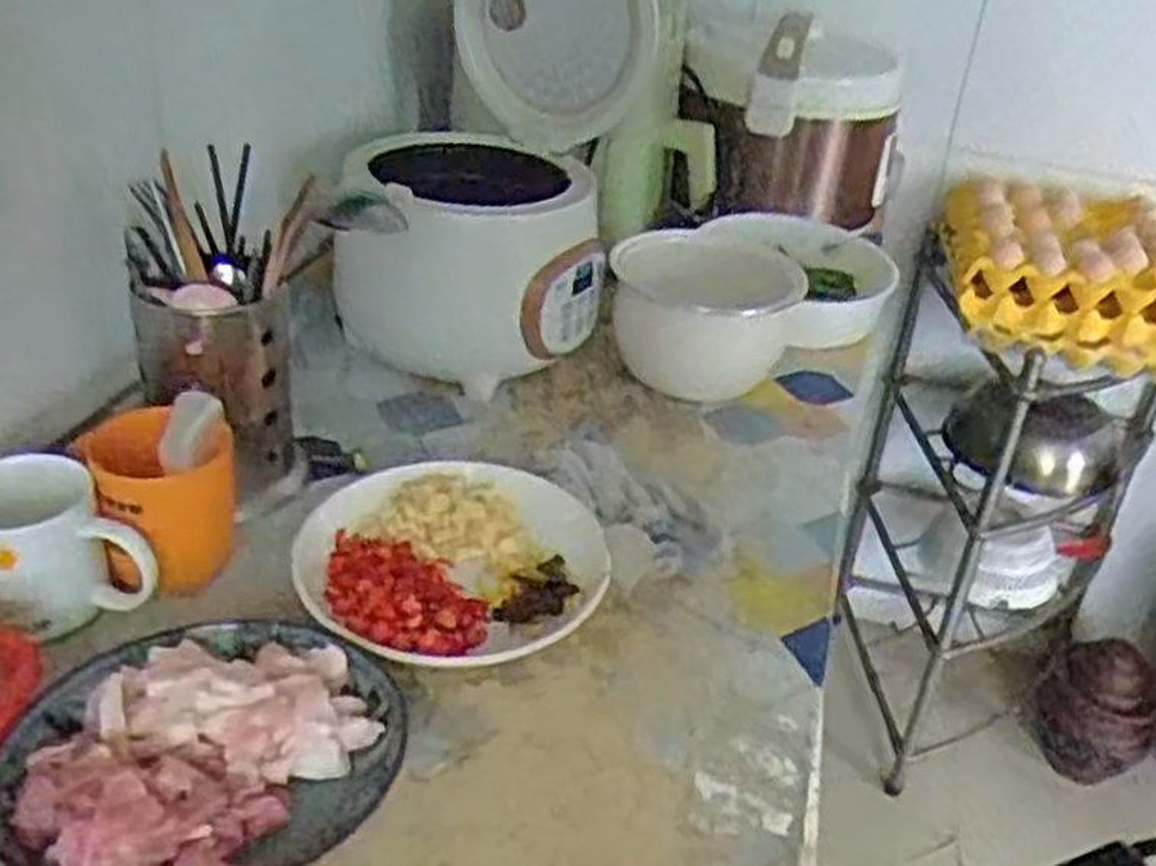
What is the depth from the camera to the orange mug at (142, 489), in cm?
70.9
